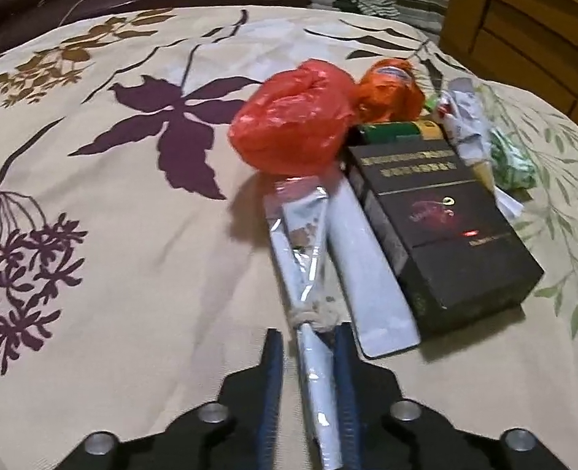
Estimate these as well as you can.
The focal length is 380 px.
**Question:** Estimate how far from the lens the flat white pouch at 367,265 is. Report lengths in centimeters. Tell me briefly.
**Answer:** The flat white pouch at 367,265 sits about 14.2cm away.

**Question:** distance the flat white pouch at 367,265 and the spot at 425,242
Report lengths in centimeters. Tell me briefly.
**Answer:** Straight line: 2.4cm.

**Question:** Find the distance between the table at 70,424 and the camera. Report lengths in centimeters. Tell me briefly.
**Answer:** Close to 9.8cm.

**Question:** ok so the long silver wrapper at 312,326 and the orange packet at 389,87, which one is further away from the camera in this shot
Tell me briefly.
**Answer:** It would be the orange packet.

